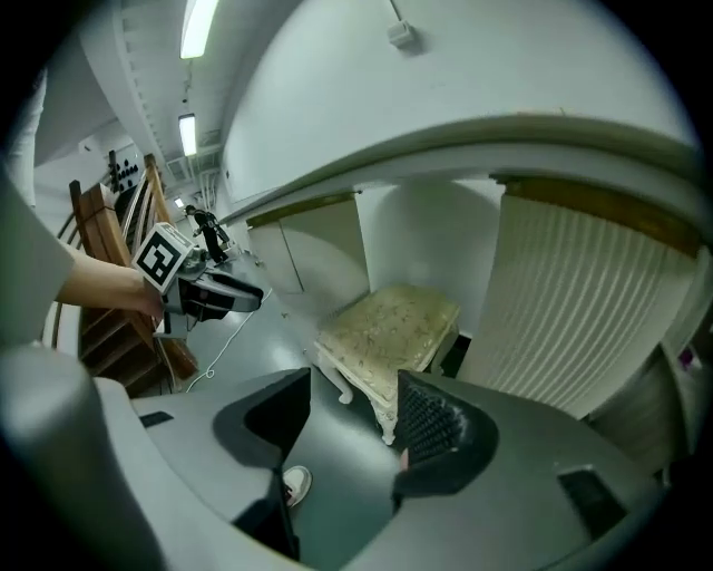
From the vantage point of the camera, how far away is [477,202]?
43.0 cm

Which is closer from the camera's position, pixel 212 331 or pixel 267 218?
pixel 267 218

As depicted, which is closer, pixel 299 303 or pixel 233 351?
pixel 299 303

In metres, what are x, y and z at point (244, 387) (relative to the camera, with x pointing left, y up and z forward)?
(0.050, -0.046, 0.060)

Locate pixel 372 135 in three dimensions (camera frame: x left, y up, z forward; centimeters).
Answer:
(-6.4, 61.0, 55.2)

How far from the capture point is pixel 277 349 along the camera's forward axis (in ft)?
3.04

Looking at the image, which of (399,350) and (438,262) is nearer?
(399,350)

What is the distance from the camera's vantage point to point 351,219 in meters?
0.50

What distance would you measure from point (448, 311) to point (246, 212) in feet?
1.80

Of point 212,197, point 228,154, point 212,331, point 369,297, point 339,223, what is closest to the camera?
point 339,223

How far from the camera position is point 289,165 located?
1.01 m

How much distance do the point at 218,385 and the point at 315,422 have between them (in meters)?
0.64

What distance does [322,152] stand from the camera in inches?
30.11

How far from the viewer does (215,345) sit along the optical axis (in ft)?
3.28

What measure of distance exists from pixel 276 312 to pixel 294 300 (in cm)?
86.5

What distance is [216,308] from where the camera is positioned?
21.2cm

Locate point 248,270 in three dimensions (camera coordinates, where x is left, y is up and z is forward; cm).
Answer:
(171.5, 23.5, 241.0)

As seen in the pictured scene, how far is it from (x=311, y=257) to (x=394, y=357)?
1.094ft

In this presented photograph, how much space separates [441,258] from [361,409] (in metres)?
0.68

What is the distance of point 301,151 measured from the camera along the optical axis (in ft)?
2.83

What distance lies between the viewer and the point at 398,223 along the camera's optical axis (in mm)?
671

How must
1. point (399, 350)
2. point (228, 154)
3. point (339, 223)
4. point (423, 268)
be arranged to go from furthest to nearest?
point (228, 154)
point (423, 268)
point (339, 223)
point (399, 350)

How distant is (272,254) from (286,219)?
0.12m
